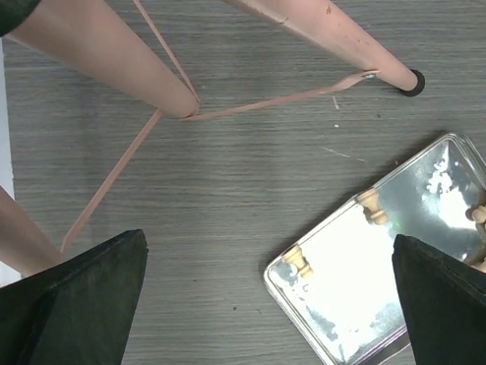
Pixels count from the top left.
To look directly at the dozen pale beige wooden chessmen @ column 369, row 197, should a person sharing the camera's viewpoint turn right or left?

right

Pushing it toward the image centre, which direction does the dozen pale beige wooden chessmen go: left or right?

left

